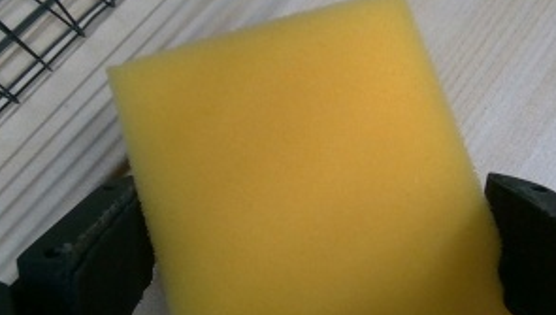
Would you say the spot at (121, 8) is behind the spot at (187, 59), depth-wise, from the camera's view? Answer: Yes.
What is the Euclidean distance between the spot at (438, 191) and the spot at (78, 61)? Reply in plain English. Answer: They're about 107 mm apart.
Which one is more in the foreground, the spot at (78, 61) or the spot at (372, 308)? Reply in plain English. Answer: The spot at (372, 308) is closest.
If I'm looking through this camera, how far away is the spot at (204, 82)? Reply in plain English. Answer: I'd estimate 81 mm.
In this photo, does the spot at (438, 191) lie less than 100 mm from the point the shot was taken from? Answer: Yes.
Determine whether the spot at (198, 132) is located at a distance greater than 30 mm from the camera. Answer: Yes.
